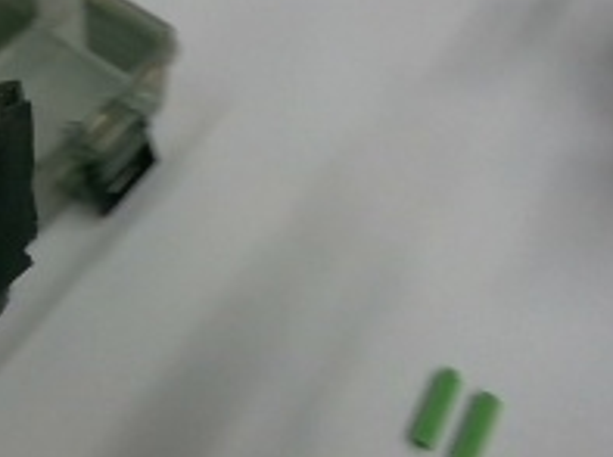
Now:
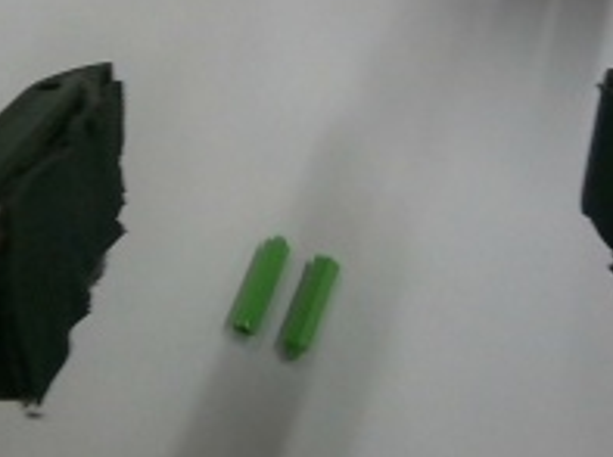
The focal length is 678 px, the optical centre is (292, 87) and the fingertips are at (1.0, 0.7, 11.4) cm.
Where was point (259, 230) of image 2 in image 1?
[432, 355]
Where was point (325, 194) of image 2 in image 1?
[488, 333]
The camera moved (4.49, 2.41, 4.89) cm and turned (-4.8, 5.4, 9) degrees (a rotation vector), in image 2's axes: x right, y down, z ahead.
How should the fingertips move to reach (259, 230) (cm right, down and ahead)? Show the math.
Same point in image 1: (432, 355)
Lens distortion: small
With the camera's turn undone = (432, 355) rotated by (4.8, -5.4, -9) degrees = (398, 269)
Parallax in x = 398 − 259 = 139 px
Pixels from centre = 398 − 292 = 106 px
Depth = (focal length × move right − pixels from centre × move ahead) ÷ parallax = (678 × 4.49 − 106 × 4.89) ÷ 139 = (3044.22 − 518.34) ÷ 139 = 2525.88 ÷ 139 = 18.2 cm
Right of the camera = (x − centre x) × depth ÷ focal length = (259 − 292) × 18.2 ÷ 678 = -0.9 cm
Down from the camera = (y − centre y) × depth ÷ focal length = (230 − 87) × 18.2 ÷ 678 = 3.8 cm
From the fingertips = (right, down, depth) − fingertips = (-0.9, 3.8, 18.2) − (1.0, 0.7, 11.4) = (-1.9, 3.1, 6.8) cm
Between the fingers? no
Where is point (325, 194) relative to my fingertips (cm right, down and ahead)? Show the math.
Same point in image 1: (488, 333)
Lens distortion: small
With the camera's turn undone = (488, 333) rotated by (4.8, -5.4, -9) degrees = (446, 239)
Parallax in x = 446 − 325 = 121 px
Pixels from centre = 446 − 292 = 154 px
Depth = (focal length × move right − pixels from centre × move ahead) ÷ parallax = (678 × 4.49 − 154 × 4.89) ÷ 121 = (3044.22 − 753.06) ÷ 121 = 2291.16 ÷ 121 = 18.9 cm
Right of the camera = (x − centre x) × depth ÷ focal length = (325 − 292) × 18.9 ÷ 678 = 0.9 cm
Down from the camera = (y − centre y) × depth ÷ focal length = (194 − 87) × 18.9 ÷ 678 = 3.0 cm
From the fingertips = (right, down, depth) − fingertips = (0.9, 3.0, 18.9) − (1.0, 0.7, 11.4) = (-0.1, 2.3, 7.5) cm
Between the fingers? no
